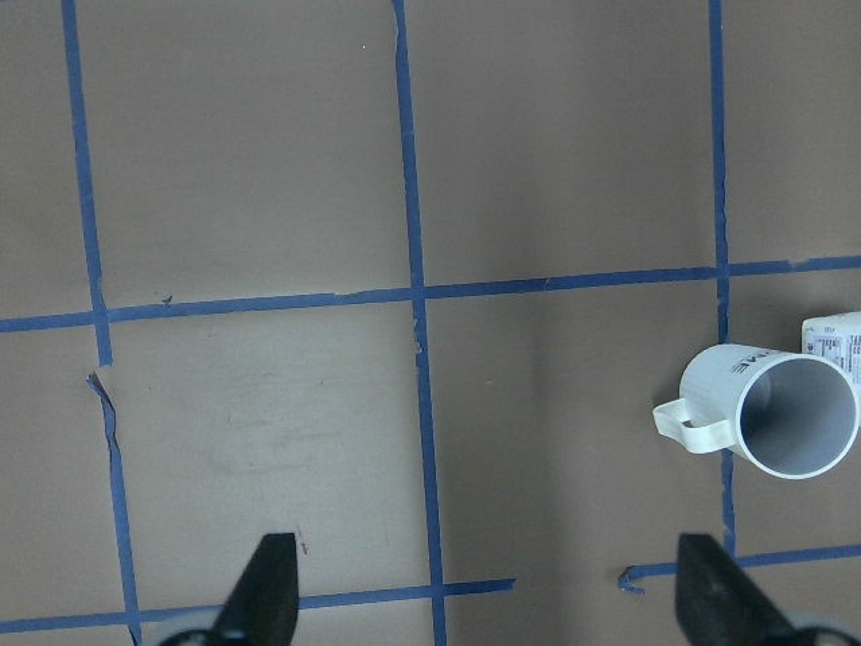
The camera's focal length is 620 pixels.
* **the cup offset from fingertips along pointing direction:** 0.315m
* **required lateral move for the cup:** Right
